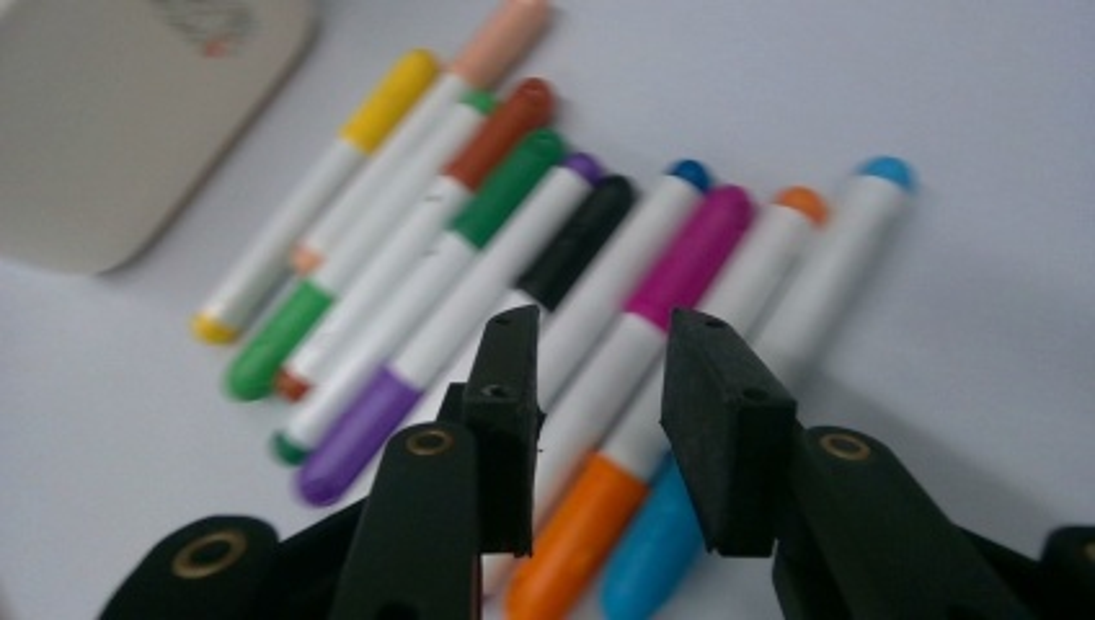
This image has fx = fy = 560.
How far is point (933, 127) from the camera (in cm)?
16.3
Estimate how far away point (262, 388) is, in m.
0.194
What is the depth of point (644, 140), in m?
0.192
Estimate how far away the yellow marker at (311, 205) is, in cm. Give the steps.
Physical span ~ 13.8 cm
Edge pixels: (205, 340), (431, 54)
Span in pixels = sqrt((431 - 205)**2 + (340 - 54)**2) = 365 px
Depth = focal length * physical span / span in pixels = 560 * 13.8 / 365 = 21.2 cm
